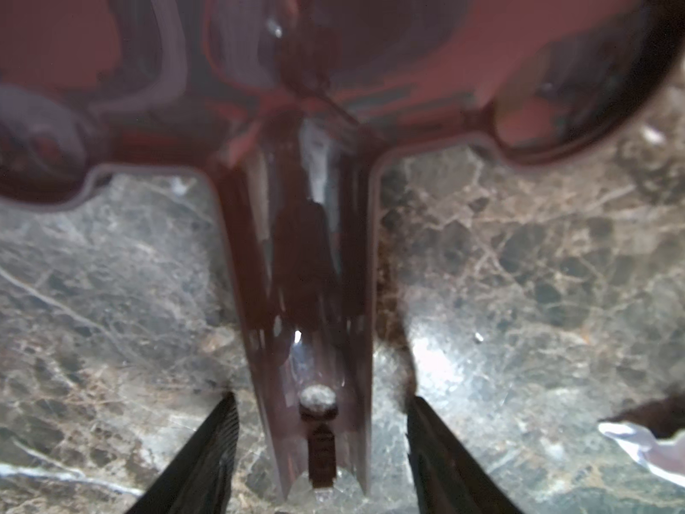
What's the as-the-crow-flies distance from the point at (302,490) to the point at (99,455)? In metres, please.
0.076m

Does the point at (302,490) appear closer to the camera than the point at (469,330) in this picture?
No

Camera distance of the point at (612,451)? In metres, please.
0.120m

